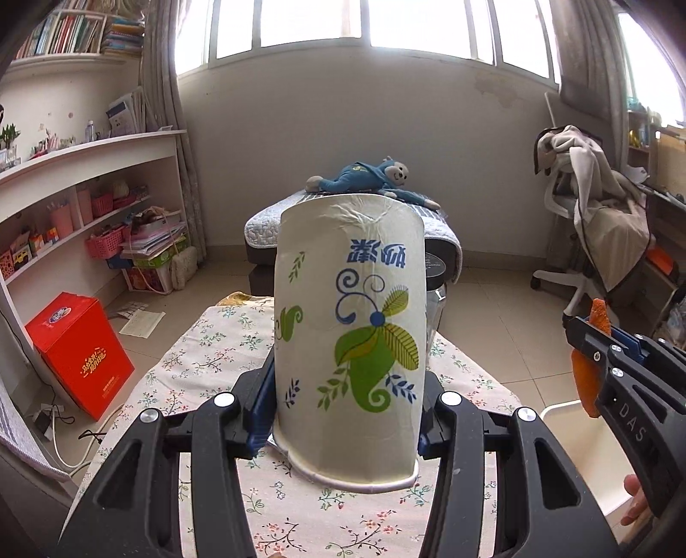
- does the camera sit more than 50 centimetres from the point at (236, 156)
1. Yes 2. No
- 1
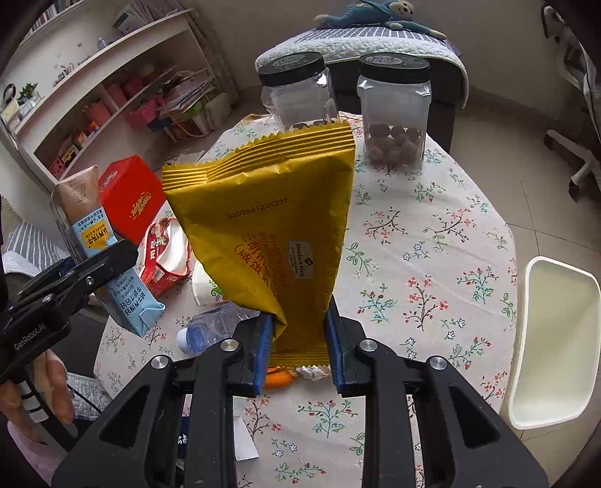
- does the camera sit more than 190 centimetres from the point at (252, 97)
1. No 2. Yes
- 1
